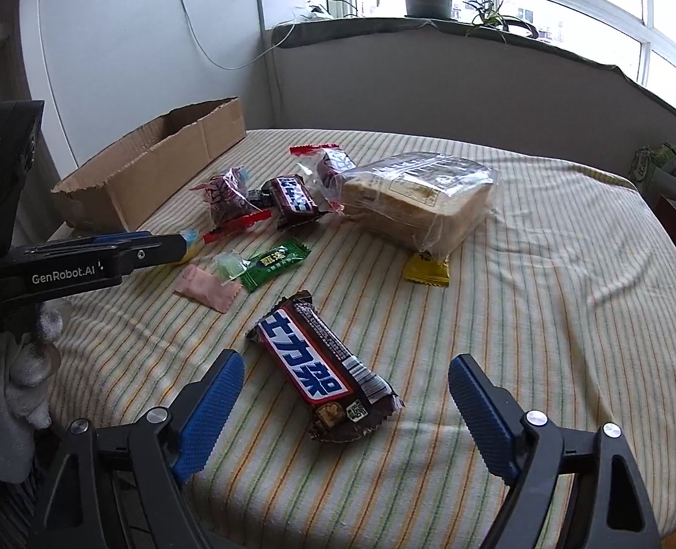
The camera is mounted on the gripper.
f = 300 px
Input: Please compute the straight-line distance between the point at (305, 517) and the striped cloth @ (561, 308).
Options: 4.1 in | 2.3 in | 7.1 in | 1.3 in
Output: 7.1 in
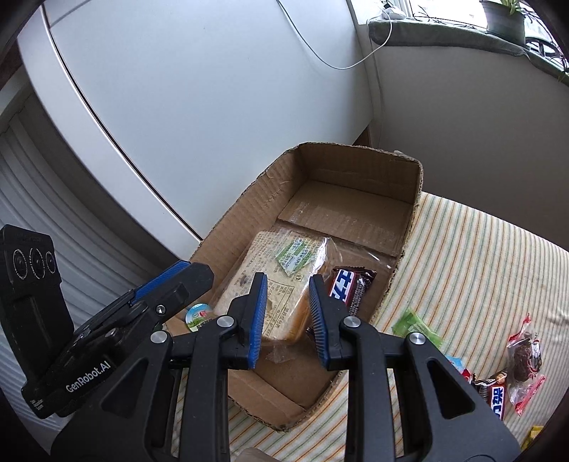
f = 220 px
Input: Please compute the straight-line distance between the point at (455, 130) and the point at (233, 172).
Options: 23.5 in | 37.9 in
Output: 23.5 in
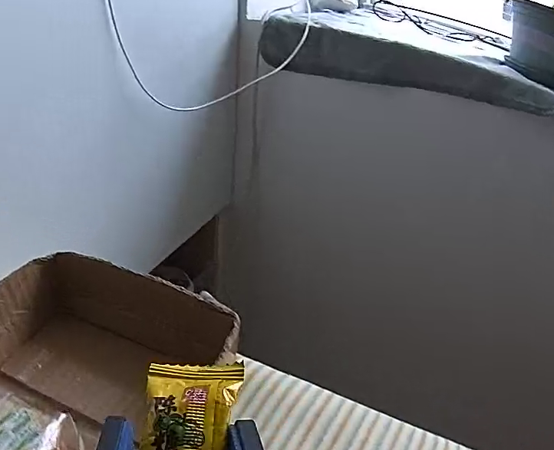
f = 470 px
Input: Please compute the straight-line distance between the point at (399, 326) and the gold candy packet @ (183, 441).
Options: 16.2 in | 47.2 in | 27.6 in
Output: 27.6 in
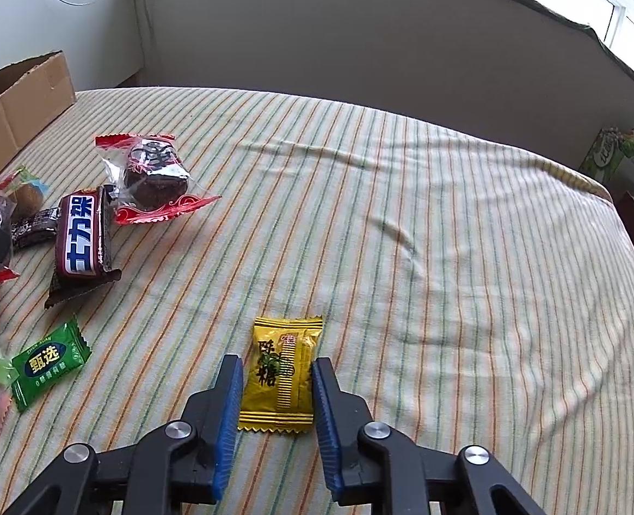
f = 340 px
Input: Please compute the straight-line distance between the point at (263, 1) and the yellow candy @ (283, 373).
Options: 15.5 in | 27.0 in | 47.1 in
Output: 27.0 in
